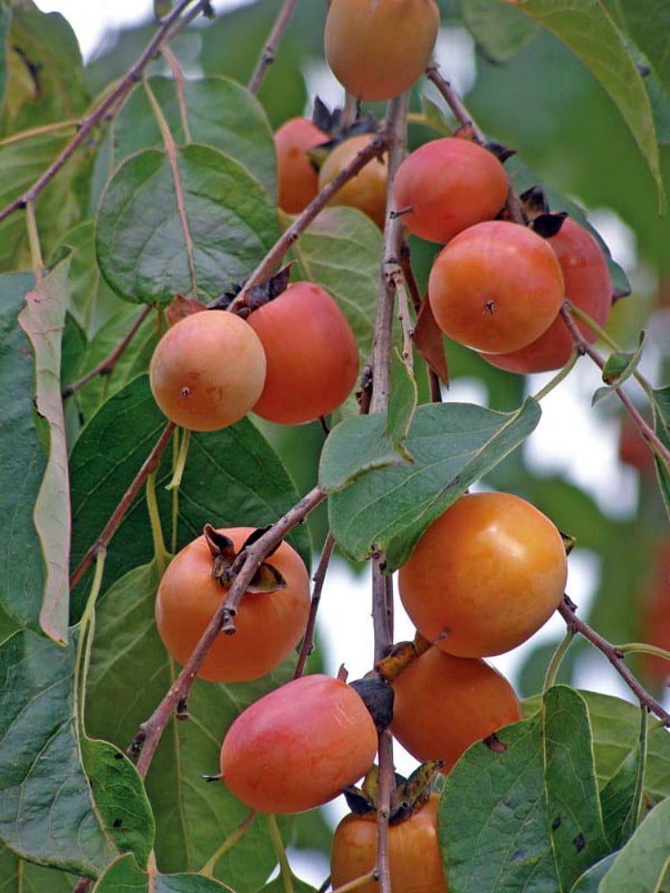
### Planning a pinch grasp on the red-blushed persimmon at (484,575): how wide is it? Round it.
5 cm

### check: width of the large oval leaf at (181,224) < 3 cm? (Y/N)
N

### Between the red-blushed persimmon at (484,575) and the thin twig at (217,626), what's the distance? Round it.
7 cm

